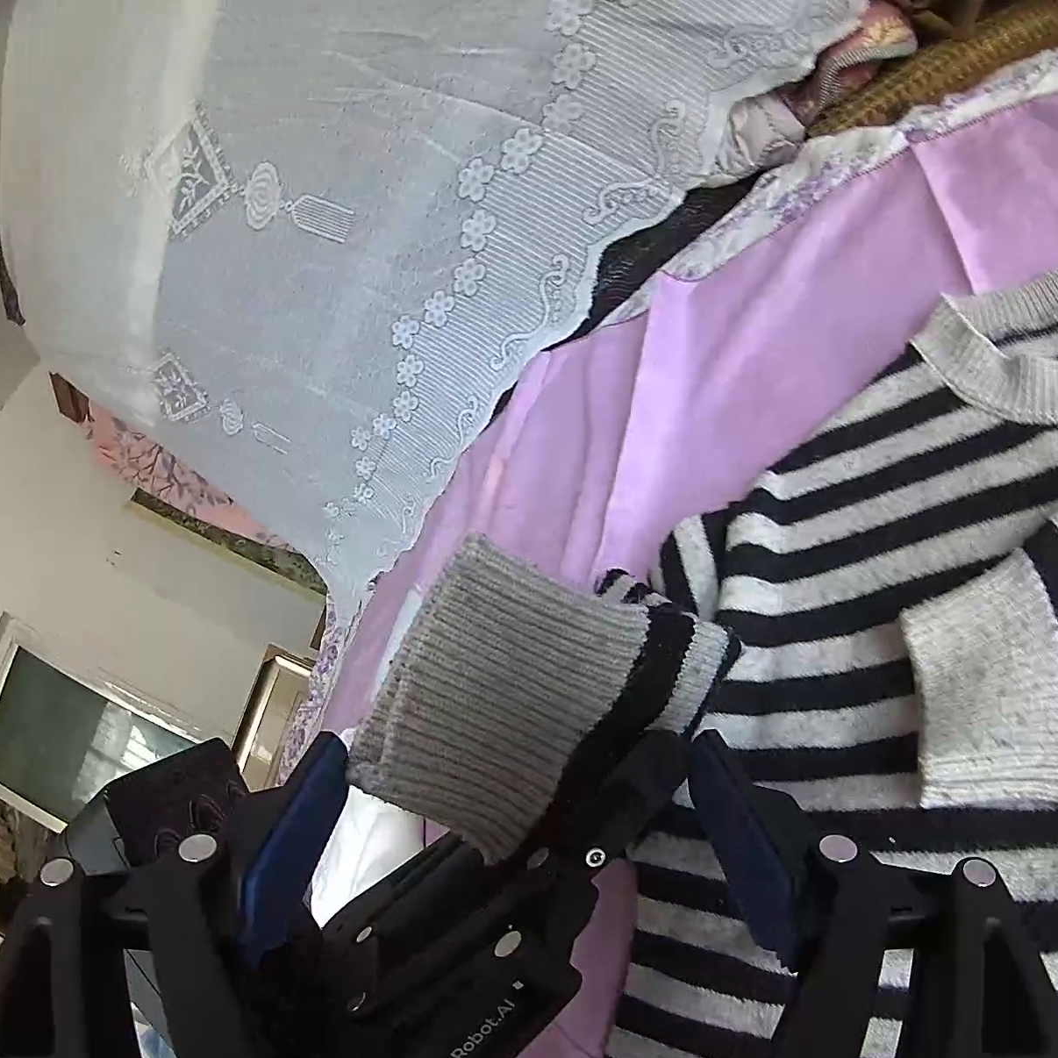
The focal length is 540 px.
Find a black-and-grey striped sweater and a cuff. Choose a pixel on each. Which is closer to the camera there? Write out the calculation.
Black-and-grey striped sweater: at (912, 570), depth ≈ 15.6 cm
Cuff: at (501, 703), depth ≈ 12.3 cm
Comparison: 12.3 < 15.6
Answer: cuff
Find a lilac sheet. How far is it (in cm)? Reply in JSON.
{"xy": [693, 395], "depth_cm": 32.3}
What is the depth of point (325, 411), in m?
0.763
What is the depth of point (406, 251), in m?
0.518
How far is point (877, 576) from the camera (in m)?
0.169
